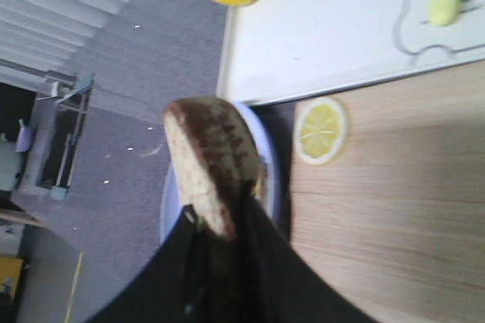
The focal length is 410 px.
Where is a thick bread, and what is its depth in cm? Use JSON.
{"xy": [214, 156], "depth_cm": 10.5}
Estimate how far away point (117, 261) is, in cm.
69.8
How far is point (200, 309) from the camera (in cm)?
9.2
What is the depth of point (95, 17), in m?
1.225
